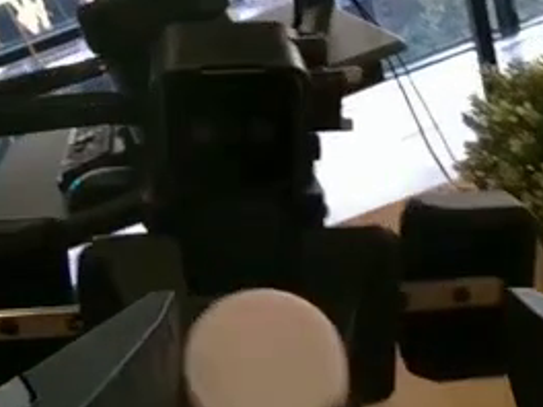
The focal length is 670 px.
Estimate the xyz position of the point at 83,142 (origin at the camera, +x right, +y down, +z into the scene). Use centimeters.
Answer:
(-34.5, -11.2, 123.7)

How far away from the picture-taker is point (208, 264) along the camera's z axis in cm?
20.4

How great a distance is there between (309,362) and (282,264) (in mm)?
88

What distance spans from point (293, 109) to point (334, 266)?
5.5cm

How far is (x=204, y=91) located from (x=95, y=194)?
0.858 metres

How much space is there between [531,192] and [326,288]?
16.06 inches

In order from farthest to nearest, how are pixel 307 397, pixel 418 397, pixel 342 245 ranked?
1. pixel 418 397
2. pixel 342 245
3. pixel 307 397

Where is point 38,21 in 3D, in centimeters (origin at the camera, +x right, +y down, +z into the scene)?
(-121.2, -94.7, 349.1)

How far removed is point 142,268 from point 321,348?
9.1cm

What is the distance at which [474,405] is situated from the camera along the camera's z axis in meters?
0.541

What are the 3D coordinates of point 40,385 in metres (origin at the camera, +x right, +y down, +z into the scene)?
(-0.025, 0.019, 0.072)

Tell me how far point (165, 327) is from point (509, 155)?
50.9 cm

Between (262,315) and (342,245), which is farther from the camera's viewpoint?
(342,245)

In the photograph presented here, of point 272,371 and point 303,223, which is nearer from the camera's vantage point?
point 272,371

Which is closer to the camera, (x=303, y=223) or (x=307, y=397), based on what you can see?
(x=307, y=397)

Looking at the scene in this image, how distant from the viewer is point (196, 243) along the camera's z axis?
206 mm

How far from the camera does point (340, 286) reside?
0.592 ft

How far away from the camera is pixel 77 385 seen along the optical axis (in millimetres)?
72

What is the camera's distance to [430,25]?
3612mm

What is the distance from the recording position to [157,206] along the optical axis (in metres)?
0.211

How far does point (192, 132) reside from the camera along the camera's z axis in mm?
209

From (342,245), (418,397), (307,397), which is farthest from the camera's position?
(418,397)

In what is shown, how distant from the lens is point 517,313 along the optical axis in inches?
4.06
